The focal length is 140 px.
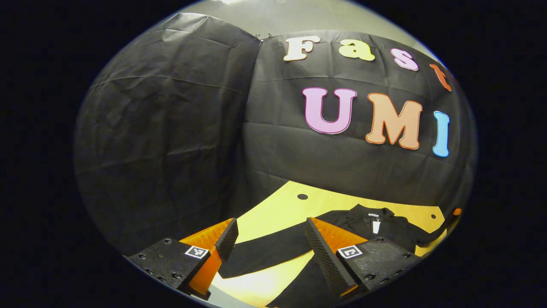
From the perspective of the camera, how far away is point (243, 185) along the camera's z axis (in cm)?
108.2

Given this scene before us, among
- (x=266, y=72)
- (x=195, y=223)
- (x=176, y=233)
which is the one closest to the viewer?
(x=176, y=233)

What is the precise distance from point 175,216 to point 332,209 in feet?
2.455

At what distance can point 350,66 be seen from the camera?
1.802 feet

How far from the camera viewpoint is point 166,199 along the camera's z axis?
17.68 inches

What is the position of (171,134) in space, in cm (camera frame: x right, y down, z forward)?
(-44.9, -10.5, 46.5)

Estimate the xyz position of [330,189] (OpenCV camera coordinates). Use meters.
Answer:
(0.346, 0.231, 0.751)

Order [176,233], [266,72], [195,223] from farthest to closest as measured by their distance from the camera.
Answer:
1. [266,72]
2. [195,223]
3. [176,233]

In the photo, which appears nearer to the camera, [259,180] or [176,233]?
[176,233]

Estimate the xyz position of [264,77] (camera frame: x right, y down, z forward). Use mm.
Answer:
(-73, -700, 901)

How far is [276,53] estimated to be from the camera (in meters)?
0.806

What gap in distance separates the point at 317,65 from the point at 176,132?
928 millimetres

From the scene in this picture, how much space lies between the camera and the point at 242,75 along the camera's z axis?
2.713 feet

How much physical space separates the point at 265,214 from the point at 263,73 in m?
1.085

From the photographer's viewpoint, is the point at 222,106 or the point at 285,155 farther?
the point at 285,155

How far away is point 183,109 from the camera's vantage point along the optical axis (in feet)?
1.628

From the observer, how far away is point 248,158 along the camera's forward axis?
3.532ft

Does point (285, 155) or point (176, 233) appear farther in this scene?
point (285, 155)

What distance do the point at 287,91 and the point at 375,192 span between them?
0.912 m

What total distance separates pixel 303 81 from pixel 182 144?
0.821 meters

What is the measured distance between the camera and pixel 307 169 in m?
0.819

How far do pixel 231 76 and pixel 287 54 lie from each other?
1.571 ft

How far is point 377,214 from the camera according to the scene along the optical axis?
15.52 inches
